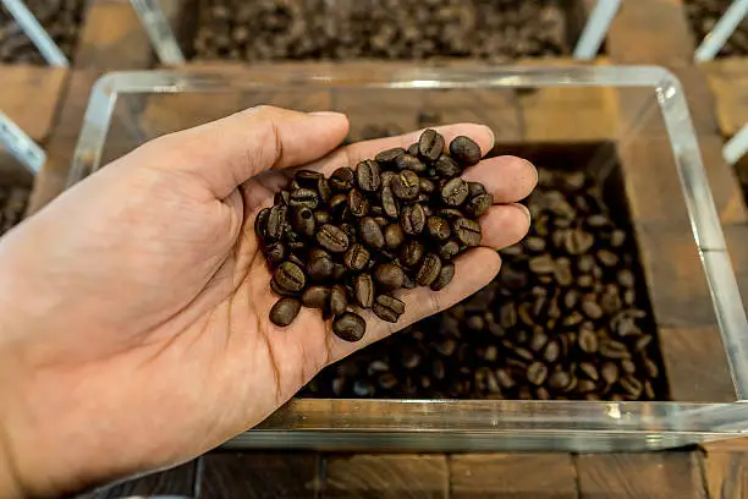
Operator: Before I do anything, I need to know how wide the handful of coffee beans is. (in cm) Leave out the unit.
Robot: 5.1
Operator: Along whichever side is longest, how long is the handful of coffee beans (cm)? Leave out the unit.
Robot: 8.0
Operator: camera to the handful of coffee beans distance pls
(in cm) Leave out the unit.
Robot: 34.4
